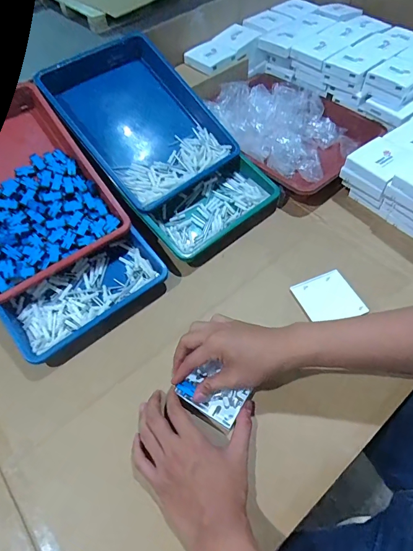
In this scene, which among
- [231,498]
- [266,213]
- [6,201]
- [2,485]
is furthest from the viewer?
[266,213]

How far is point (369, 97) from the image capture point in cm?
70.5

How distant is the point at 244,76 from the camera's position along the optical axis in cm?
81.1

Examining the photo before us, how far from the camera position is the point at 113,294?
56.2 cm

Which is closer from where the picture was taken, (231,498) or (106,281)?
(231,498)

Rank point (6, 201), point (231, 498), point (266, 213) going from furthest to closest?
point (266, 213), point (6, 201), point (231, 498)

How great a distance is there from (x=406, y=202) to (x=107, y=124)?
53.6 centimetres

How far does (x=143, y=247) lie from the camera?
0.58m

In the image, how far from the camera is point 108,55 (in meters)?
0.65

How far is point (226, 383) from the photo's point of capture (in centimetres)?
43.1

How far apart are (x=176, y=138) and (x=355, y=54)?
0.40 metres

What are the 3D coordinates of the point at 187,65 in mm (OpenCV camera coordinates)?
(-41, -449, 764)

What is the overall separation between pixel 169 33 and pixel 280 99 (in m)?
0.27

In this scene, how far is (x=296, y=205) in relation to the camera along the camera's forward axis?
0.67 metres

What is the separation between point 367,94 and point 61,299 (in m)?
0.69

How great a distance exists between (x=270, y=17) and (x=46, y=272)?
763mm

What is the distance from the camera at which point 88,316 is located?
0.54 m

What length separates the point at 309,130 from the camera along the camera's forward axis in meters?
0.73

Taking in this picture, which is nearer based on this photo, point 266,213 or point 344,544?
point 344,544

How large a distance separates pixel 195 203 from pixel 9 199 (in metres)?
0.31

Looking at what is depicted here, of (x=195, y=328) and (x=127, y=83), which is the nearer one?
(x=195, y=328)

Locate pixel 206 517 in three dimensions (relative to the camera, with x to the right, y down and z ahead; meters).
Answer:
(0.000, 0.245, 0.358)

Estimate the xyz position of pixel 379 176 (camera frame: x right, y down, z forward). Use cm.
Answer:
(28.5, -16.3, 58.8)
